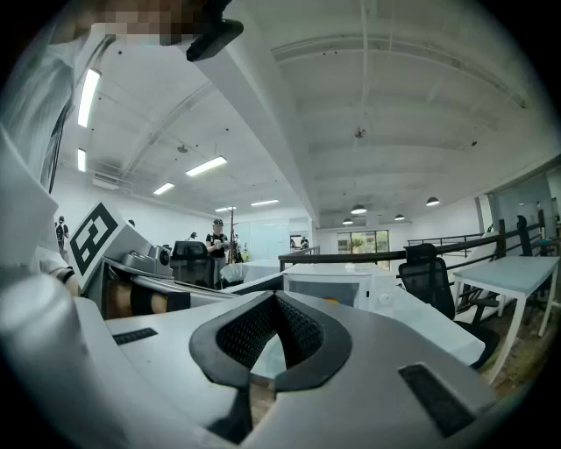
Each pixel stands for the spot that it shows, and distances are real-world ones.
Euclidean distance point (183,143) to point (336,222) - 6.33 metres
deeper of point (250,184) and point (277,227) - point (277,227)
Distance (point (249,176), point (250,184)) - 0.51 metres
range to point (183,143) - 2.51 metres
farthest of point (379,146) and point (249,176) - point (249,176)
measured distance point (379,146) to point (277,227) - 4.50 metres
